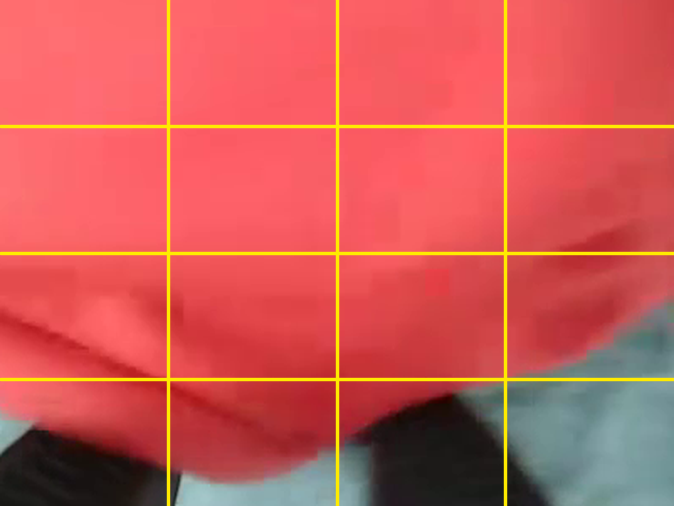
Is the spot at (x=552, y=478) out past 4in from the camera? Yes
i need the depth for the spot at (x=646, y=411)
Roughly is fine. ~5in
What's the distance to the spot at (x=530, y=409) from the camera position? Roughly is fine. ~5in
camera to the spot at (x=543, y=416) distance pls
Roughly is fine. ~5in
